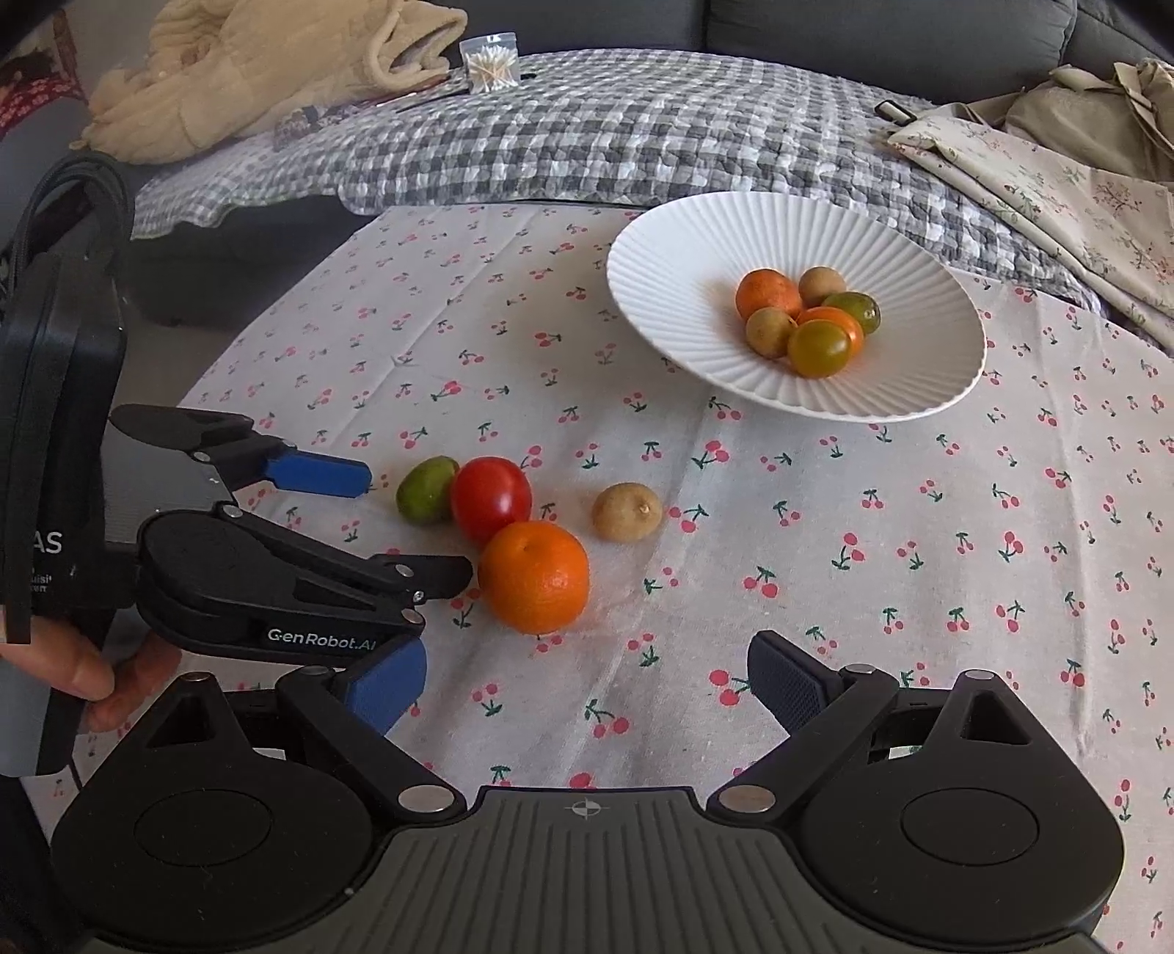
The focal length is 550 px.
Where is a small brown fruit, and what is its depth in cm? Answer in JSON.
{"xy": [628, 511], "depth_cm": 21.9}
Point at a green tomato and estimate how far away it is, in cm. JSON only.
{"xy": [425, 489], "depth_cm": 24.0}
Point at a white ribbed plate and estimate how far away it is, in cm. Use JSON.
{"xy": [676, 293], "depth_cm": 28.8}
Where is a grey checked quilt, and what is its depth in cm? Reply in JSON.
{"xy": [587, 139], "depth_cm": 40.5}
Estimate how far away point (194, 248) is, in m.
0.725
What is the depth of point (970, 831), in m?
0.043
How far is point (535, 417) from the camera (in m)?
0.286
